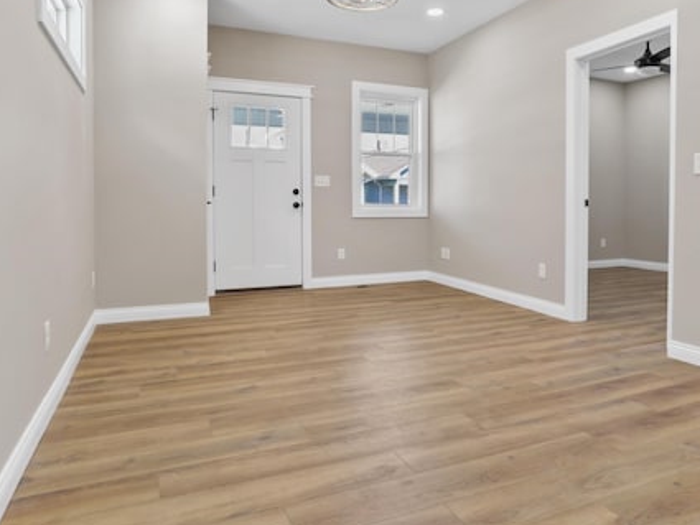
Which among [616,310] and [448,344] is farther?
[616,310]

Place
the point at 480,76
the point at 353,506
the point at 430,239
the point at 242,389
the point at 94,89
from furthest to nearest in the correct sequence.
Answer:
the point at 430,239 > the point at 480,76 > the point at 94,89 > the point at 242,389 > the point at 353,506

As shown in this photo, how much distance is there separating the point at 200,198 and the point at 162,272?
67cm

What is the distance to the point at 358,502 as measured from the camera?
158 centimetres

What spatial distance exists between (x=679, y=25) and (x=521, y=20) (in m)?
1.69

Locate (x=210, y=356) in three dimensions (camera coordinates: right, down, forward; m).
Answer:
(-0.83, 0.56, 3.13)

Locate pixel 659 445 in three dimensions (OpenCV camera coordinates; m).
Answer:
(1.17, 0.69, 1.87)

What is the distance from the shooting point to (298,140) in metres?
5.35

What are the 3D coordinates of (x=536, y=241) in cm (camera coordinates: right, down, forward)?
(161, -19, 422)

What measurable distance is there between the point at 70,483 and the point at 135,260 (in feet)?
8.37

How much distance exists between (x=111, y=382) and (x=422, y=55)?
15.7 feet

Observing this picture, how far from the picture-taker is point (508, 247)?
458cm

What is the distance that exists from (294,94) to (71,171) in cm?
283

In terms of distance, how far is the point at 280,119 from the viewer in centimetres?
530

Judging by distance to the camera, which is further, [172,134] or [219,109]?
[219,109]

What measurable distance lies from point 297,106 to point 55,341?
3.61 metres

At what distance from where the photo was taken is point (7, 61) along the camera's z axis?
163cm

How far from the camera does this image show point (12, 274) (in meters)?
1.72

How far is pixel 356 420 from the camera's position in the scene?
217 centimetres

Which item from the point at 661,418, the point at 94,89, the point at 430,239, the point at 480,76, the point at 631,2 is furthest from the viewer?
the point at 430,239

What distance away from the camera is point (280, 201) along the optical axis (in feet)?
17.6

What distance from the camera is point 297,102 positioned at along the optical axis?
5299 mm

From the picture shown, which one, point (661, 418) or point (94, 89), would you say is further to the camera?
point (94, 89)
